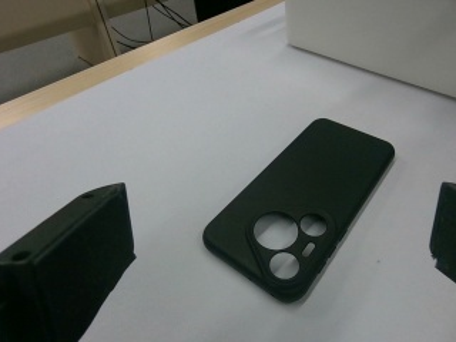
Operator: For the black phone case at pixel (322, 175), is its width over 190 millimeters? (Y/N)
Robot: N
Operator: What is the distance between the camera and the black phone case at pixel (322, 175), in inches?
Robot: 9.6
